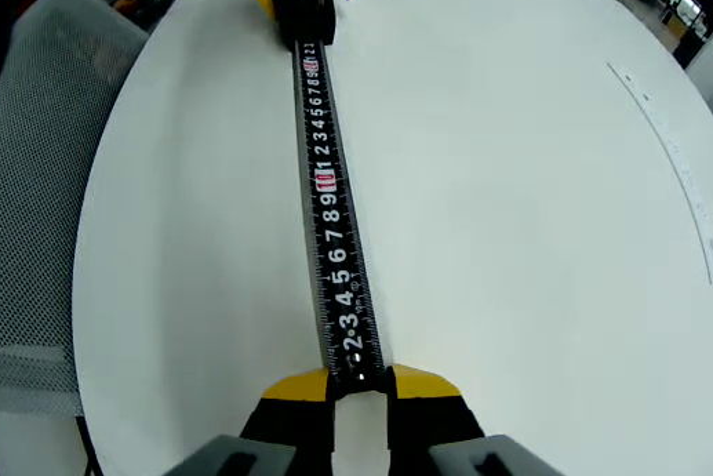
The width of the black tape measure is 2.3 cm.
